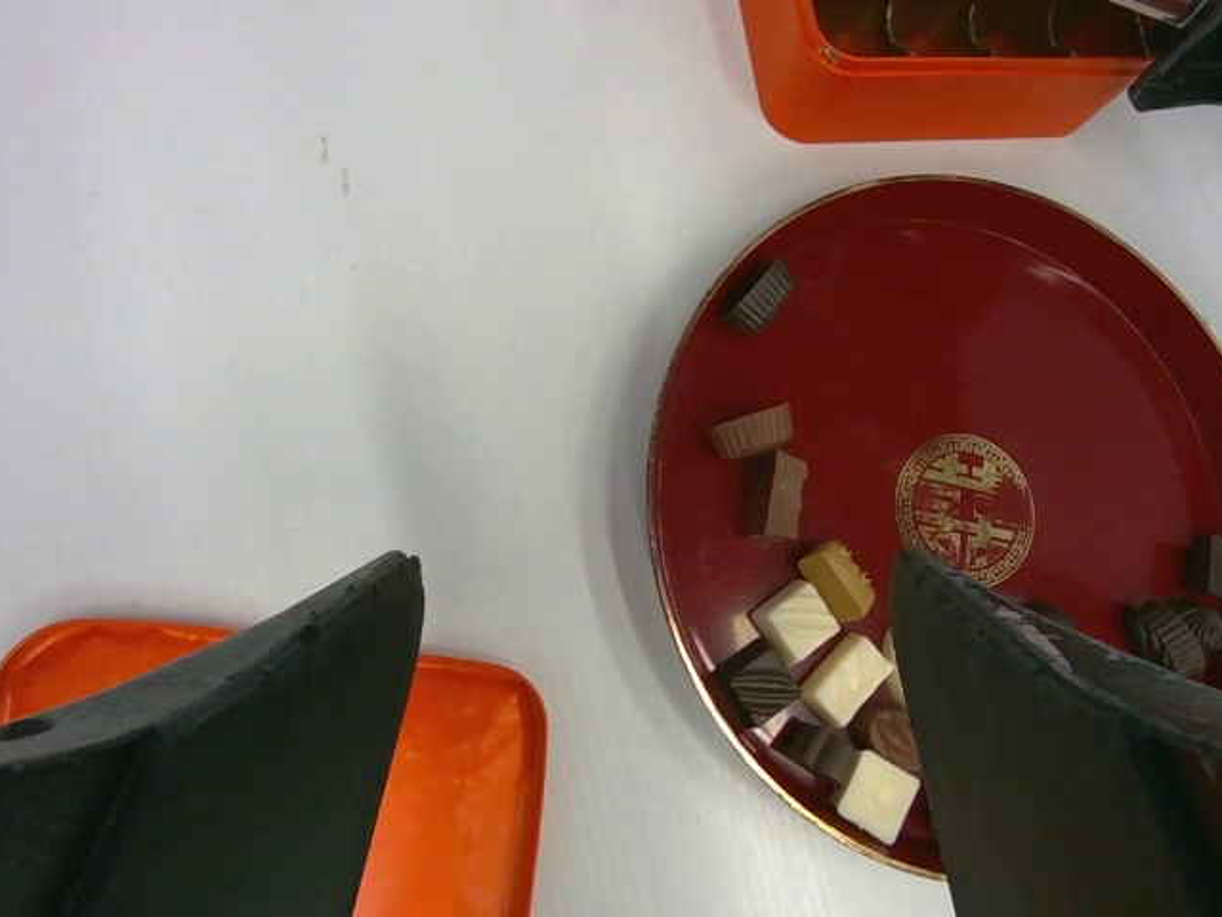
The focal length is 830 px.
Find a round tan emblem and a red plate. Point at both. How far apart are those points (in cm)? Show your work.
Round tan emblem: pixel (963, 497), depth ~ 36.8 cm
Red plate: pixel (986, 352), depth ~ 38.7 cm
Difference in the image plane ~ 7.0 cm
Depth difference = 38.7 - 36.8 = 1.9 cm
Distance = sqrt(difference in the image plane**2 + depth difference**2) = sqrt(7.0**2 + 1.9**2) = 7.3 cm
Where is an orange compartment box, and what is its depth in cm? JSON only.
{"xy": [839, 96], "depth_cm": 35.8}
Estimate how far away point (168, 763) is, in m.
0.072
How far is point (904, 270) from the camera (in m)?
0.385
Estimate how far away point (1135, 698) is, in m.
0.081
